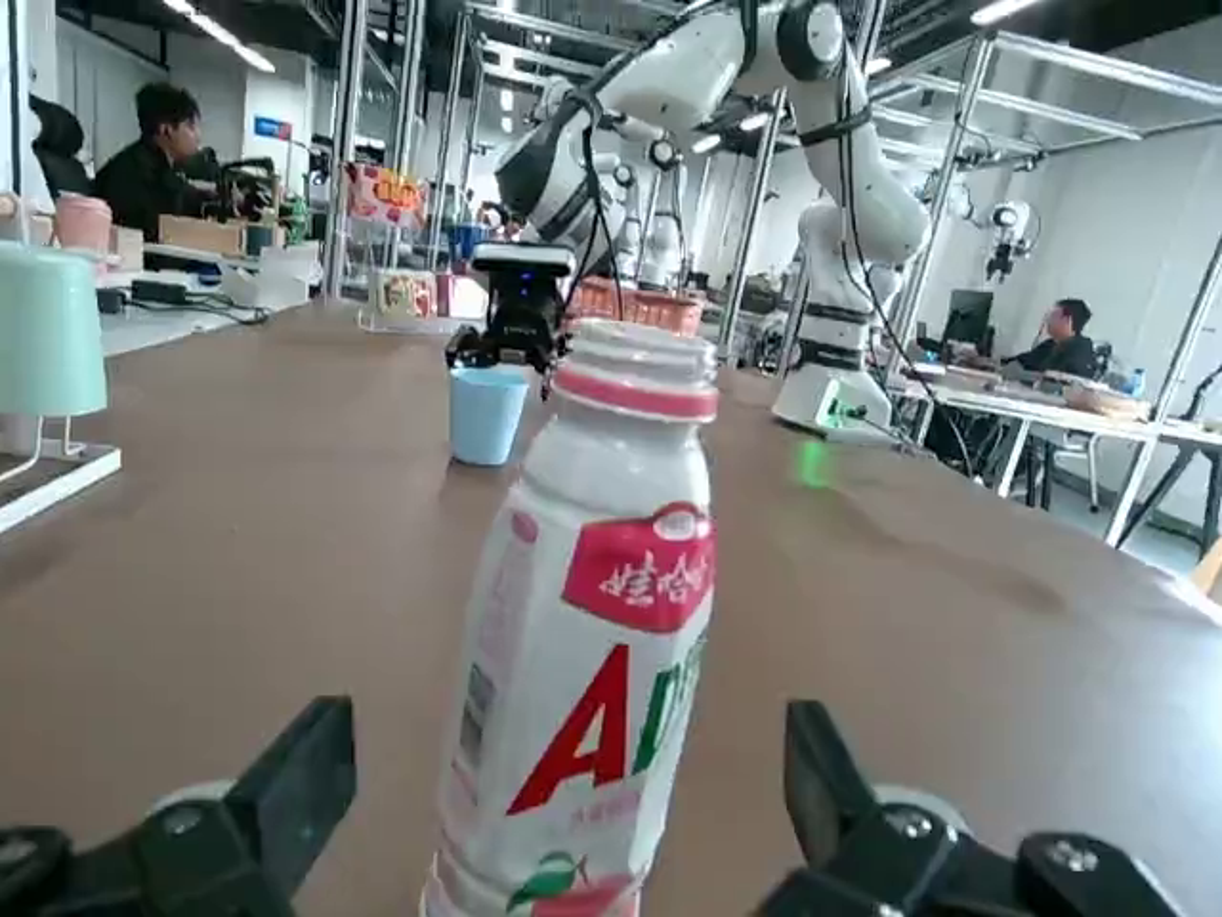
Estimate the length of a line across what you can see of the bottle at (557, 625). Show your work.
True size ≈ 6.1 cm
Edges: (469, 611), (703, 649)
Apparent size = √((703 - 469)² + (649 - 611)²) = 237 px
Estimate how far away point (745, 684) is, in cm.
41.6
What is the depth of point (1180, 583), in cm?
76.8
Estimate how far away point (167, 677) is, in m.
0.327
